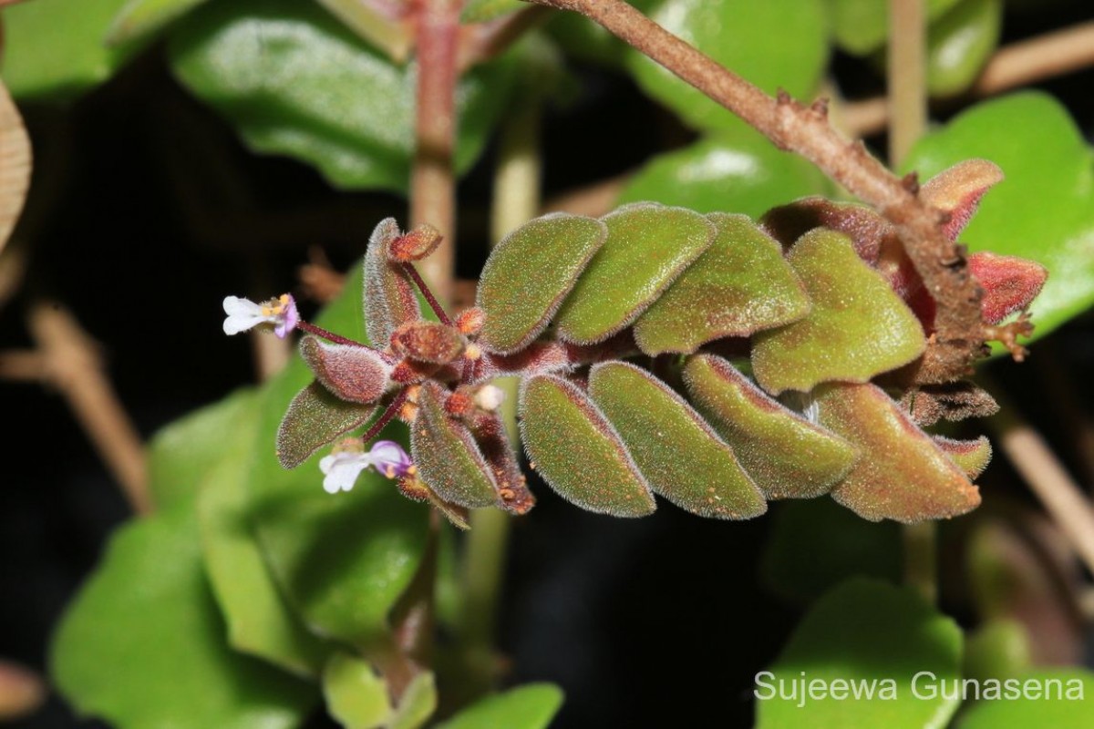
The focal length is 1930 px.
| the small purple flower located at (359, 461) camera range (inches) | 6.3 |
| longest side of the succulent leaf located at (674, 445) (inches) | 0.7 |
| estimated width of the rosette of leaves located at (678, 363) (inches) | 1.0 |
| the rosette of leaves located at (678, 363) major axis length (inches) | 2.4 |
